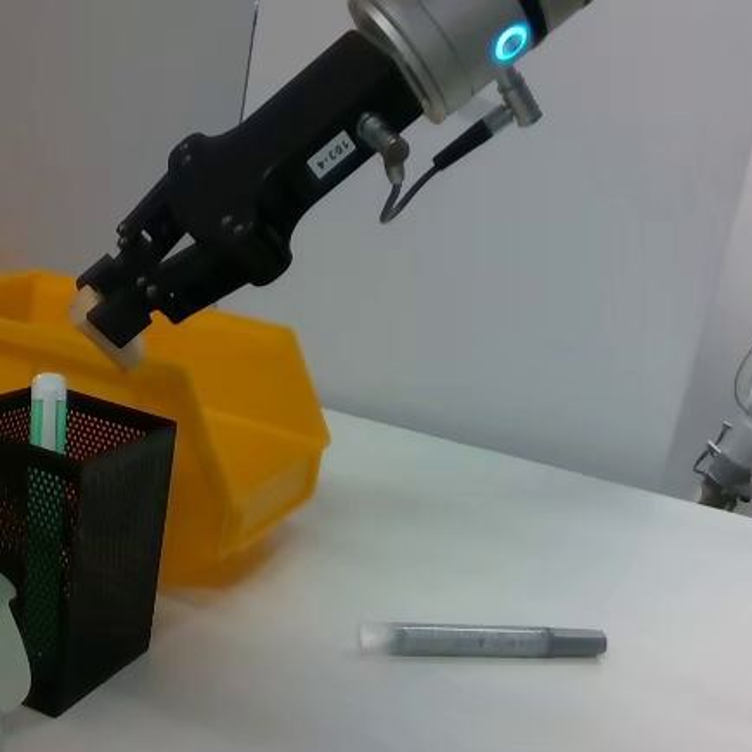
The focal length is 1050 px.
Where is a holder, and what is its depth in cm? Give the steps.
Pixel: (68, 572)
Edge pixels: (55, 404), (94, 688)
Size in pixels = sqrt((94 - 55)^2 + (688 - 404)^2) = 287 px
Physical size: about 11.8 cm
Distance from the camera = focal length * physical size / size in pixels = 1050 * 11.8 / 287 = 43.2 cm
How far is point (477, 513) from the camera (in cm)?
72.0
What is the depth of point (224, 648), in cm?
49.0
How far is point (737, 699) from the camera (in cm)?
51.8
